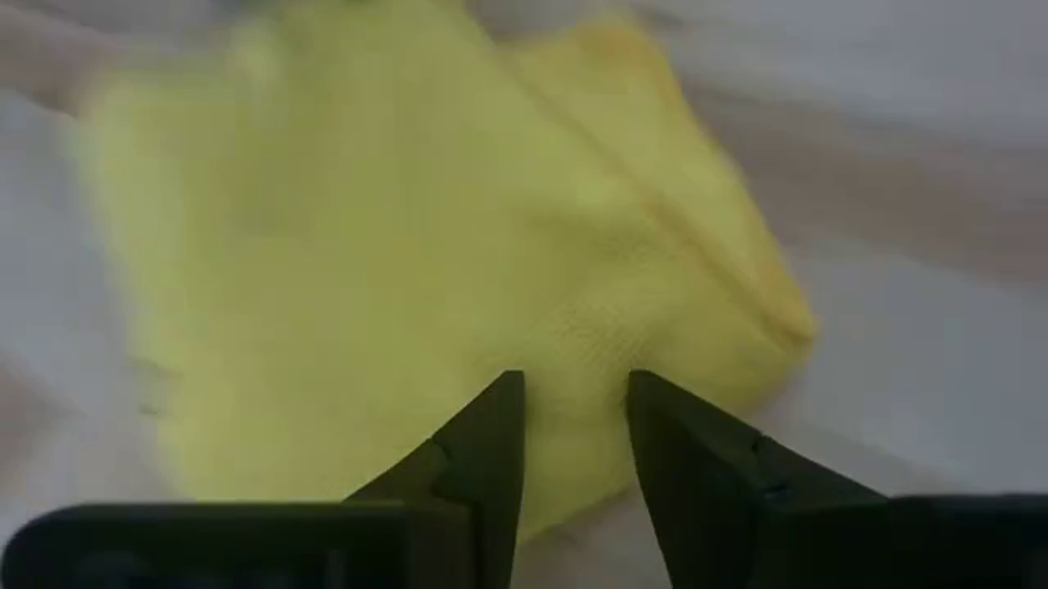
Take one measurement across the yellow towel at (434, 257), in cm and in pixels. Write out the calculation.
True size: about 16.3 cm
Edges: (166, 371), (709, 141)
Size in pixels = sqrt((709 - 166)^2 + (371 - 141)^2) = 590 px
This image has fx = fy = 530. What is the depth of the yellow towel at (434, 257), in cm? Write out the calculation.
Distance from the camera = focal length * true size / size in pixels = 530 * 16.3 / 590 = 14.6 cm
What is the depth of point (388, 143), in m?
0.15
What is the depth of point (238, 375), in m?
0.14
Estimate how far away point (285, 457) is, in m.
0.13
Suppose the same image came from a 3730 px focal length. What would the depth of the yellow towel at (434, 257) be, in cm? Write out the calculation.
Distance from the camera = focal length * true size / size in pixels = 3730 * 16.3 / 590 = 103.0 cm
